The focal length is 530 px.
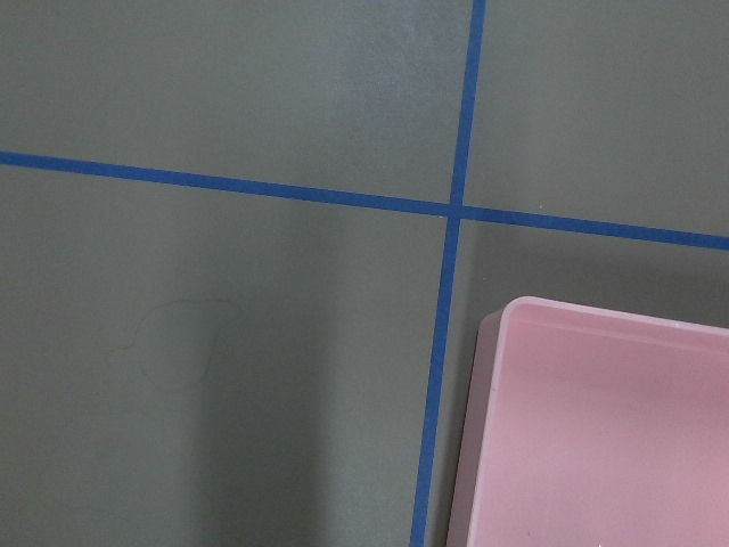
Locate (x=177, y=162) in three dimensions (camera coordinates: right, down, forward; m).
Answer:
(-0.147, -0.085, 0.410)

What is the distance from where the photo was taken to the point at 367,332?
0.40 meters

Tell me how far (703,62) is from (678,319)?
7.99 inches

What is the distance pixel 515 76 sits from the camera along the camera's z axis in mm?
411

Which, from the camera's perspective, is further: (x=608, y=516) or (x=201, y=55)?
(x=201, y=55)

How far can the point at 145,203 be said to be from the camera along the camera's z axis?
40.8cm

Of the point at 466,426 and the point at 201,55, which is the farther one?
the point at 201,55

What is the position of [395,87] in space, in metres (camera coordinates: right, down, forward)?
(0.023, -0.144, 0.412)

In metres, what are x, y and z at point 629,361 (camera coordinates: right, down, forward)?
(0.195, 0.067, 0.389)

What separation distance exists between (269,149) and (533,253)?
0.22 m

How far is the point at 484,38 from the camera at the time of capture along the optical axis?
1.358 ft

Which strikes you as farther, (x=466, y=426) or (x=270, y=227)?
(x=270, y=227)

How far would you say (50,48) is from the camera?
1.374 feet

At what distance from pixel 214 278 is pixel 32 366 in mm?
154

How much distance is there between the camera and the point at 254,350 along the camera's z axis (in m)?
0.40

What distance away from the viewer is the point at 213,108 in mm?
413

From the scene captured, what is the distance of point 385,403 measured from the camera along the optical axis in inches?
15.51

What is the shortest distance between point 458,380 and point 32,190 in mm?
360

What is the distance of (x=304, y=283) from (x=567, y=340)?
20.1 cm

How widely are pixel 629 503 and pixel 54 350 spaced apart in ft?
1.45

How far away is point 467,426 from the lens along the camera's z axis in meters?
0.37
